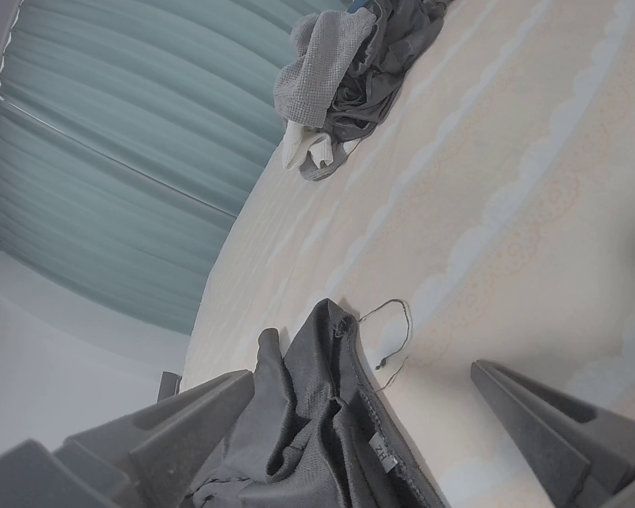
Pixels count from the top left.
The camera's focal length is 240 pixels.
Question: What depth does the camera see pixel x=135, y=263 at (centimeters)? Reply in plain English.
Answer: 182.9 cm from the camera.

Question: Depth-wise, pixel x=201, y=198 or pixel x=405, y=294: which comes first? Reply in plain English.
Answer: Pixel x=405, y=294 is nearer.

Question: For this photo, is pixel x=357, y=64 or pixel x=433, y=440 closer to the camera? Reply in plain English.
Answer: Pixel x=433, y=440 is closest.

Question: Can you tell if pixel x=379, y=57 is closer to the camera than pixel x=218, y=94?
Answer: yep

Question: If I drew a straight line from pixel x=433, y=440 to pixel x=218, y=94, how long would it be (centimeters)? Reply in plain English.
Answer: Looks like 165.9 cm.

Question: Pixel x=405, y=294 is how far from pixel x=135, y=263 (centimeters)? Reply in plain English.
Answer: Roughly 235.0 cm in a straight line.

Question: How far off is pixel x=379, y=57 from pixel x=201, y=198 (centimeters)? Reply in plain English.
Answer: It comes to 165.7 cm.

